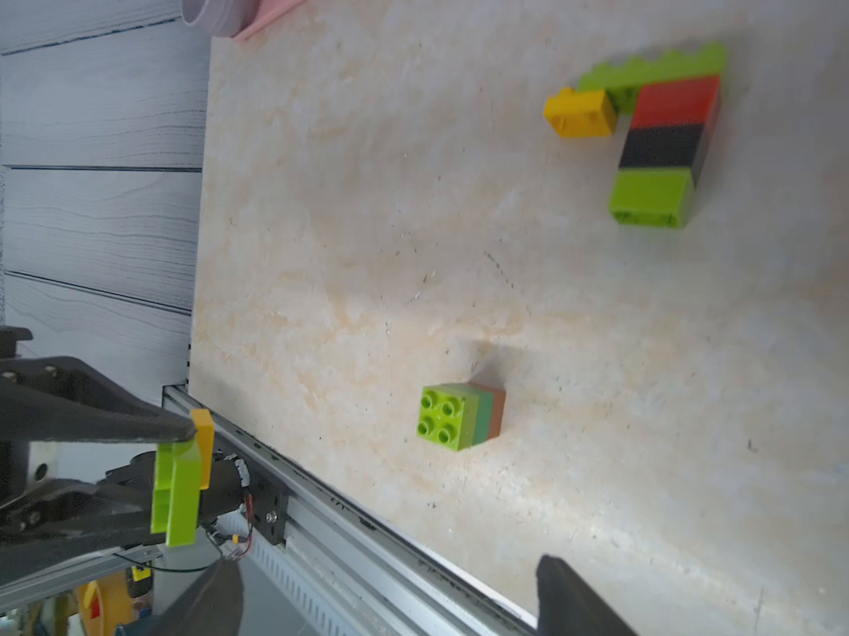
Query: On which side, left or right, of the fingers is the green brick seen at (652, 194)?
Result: right
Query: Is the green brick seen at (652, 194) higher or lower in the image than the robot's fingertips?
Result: higher
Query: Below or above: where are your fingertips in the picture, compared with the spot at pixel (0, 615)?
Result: above
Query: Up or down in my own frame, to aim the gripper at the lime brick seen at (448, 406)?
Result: down
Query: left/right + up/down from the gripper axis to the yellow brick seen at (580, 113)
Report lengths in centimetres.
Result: right by 10.4 centimetres, up by 10.4 centimetres
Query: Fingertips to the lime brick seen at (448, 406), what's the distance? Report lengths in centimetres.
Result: around 14.5 centimetres
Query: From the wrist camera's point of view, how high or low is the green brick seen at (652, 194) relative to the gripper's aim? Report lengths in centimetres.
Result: up by 6.9 centimetres
